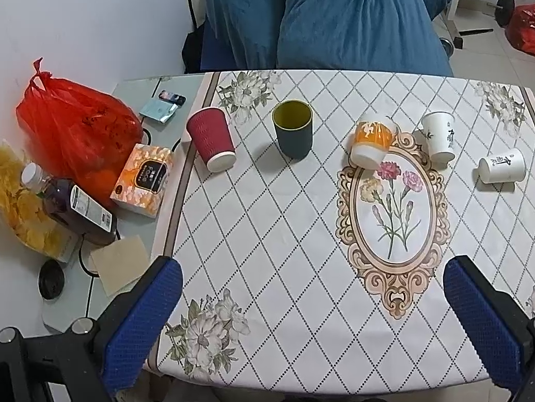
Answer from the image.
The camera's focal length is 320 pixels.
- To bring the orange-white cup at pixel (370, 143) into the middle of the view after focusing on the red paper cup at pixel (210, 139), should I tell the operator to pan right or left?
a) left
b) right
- b)
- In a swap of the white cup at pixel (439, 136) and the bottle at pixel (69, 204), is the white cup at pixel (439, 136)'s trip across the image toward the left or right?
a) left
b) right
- a)
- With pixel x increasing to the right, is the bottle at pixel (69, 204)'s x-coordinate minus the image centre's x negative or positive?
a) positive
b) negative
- b)
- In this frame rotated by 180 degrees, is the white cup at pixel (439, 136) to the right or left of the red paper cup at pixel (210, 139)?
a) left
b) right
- a)
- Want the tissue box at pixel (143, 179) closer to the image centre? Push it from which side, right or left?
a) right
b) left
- b)
